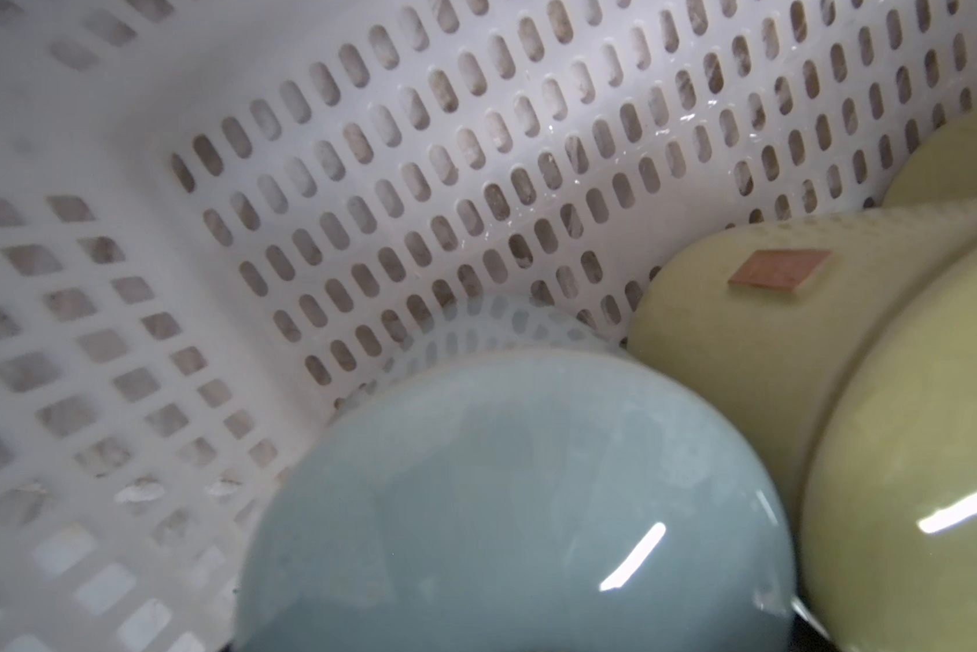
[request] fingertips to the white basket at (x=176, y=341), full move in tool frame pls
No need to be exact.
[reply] left: 9 cm, then up: 4 cm, then forward: 3 cm
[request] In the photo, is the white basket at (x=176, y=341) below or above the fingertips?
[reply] above
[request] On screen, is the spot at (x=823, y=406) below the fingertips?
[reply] no
